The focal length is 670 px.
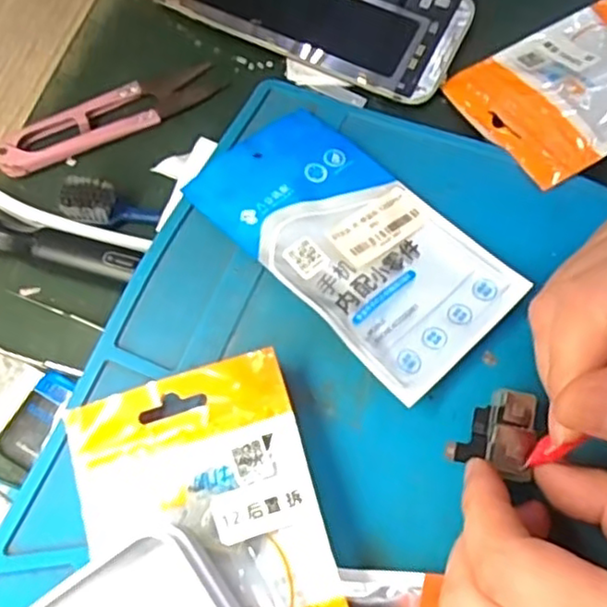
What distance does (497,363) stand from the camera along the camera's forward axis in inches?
9.69

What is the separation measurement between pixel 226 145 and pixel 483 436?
15.3 cm

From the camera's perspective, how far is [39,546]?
221 millimetres

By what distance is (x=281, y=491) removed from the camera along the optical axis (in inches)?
8.39

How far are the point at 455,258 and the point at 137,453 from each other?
13.7 cm

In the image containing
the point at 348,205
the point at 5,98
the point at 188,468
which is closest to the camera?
the point at 188,468

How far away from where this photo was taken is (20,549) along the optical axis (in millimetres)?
221

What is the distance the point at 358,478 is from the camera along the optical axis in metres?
0.232

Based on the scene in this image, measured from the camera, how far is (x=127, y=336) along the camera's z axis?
0.801ft

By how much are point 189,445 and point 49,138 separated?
15.1 cm

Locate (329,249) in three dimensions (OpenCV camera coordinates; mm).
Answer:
(10, -20, 253)

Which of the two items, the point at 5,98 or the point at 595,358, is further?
the point at 5,98

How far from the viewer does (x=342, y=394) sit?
24.0cm

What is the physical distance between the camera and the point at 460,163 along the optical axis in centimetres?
28.5

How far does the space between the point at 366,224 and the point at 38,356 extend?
135 millimetres

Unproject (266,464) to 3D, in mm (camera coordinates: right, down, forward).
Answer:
(-12, 52, 216)

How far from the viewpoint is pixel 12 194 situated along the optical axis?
0.278 metres

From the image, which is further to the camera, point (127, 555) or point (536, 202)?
point (536, 202)

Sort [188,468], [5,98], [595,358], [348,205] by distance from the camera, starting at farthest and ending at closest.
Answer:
[5,98]
[348,205]
[188,468]
[595,358]

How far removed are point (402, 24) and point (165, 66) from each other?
0.113m

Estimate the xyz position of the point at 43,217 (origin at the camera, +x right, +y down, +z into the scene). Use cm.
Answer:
(-10.4, -3.4, 26.9)

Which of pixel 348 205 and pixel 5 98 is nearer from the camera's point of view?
pixel 348 205

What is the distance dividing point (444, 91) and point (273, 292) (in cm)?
13.4
